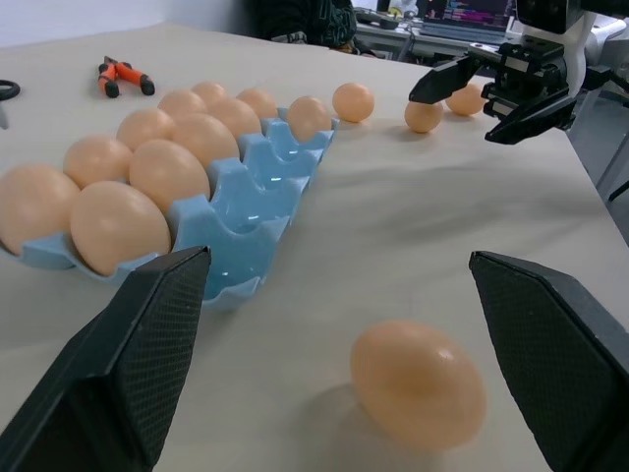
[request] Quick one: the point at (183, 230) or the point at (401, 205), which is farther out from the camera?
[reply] The point at (401, 205).
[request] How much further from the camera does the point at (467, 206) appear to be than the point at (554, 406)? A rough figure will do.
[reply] 23cm.
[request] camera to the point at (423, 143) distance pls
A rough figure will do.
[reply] 41cm.
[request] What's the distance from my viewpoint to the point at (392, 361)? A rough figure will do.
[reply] 14cm.
